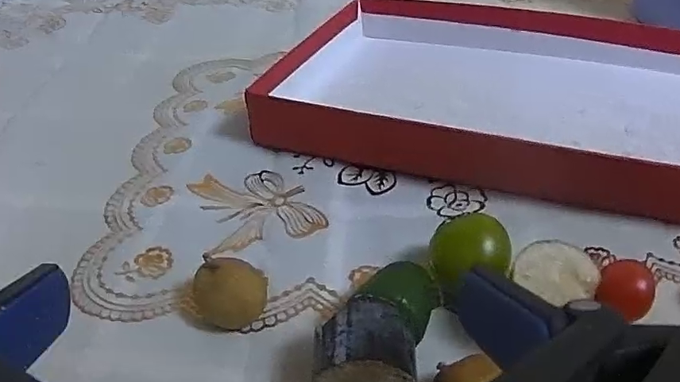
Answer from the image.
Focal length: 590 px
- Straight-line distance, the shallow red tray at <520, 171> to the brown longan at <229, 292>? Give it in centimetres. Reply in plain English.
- The estimated distance from the brown longan at <229, 292> to the shallow red tray at <520, 171> is 15 cm.
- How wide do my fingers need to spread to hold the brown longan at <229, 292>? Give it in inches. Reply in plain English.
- The brown longan at <229, 292> is roughly 1 in across.
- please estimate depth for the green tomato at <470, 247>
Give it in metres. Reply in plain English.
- In camera coordinates, the green tomato at <470, 247> has a depth of 0.21 m.
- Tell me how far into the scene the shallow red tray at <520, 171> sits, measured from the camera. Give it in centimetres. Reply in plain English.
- Measured from the camera, the shallow red tray at <520, 171> is 26 cm away.
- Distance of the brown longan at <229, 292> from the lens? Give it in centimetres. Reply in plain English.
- The camera sees the brown longan at <229, 292> at a depth of 22 cm.
